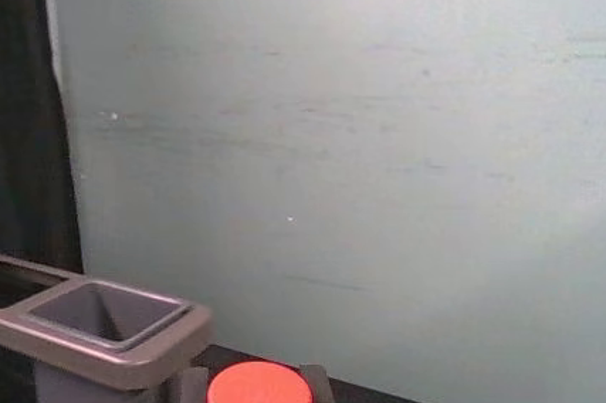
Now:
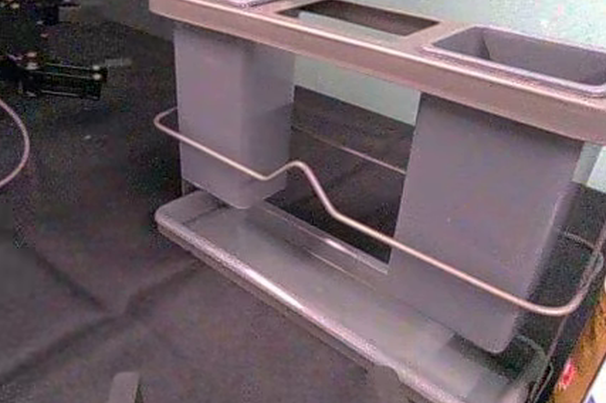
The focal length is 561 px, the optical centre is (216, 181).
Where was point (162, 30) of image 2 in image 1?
out of view
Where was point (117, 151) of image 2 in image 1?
out of view
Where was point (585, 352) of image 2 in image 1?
out of view
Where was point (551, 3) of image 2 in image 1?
[290, 204]
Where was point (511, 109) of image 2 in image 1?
[71, 365]
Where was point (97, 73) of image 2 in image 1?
out of view
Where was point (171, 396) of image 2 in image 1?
out of view
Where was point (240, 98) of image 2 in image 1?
out of view
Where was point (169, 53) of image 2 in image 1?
out of view
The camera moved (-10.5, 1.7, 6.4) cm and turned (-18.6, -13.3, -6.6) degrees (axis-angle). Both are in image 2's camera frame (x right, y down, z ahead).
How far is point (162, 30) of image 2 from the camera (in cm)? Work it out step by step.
Same point in image 1: out of view, so can't triangulate
Depth by eye ≈ 92.4 cm
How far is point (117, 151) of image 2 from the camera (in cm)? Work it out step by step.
Same point in image 1: out of view, so can't triangulate
Depth by eye ≈ 47.1 cm
